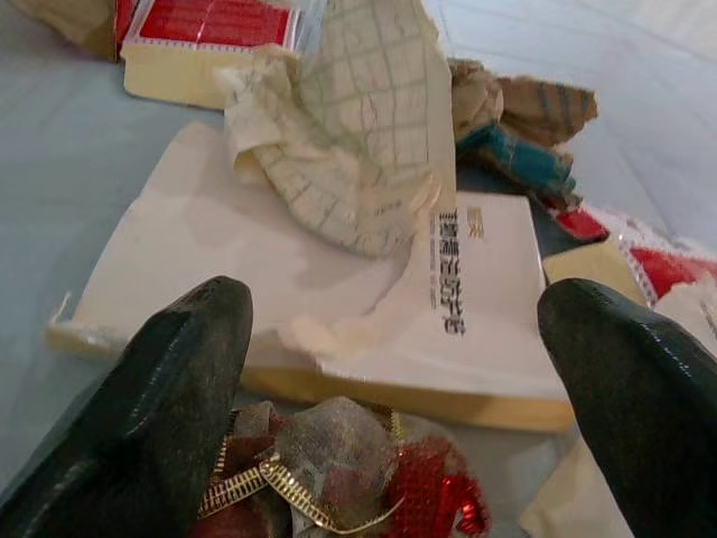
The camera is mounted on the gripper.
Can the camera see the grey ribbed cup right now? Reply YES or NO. NO.
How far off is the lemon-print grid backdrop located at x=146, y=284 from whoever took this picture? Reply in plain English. I don't see a lemon-print grid backdrop.
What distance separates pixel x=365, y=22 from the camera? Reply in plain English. The depth is 5.9 inches.
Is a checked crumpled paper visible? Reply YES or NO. YES.
